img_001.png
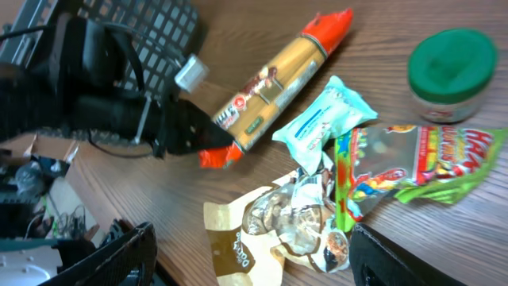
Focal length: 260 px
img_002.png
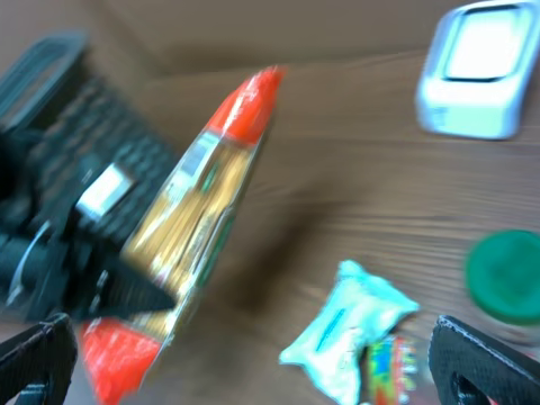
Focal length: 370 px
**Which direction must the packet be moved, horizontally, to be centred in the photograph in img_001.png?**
left

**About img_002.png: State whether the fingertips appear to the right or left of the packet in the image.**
left

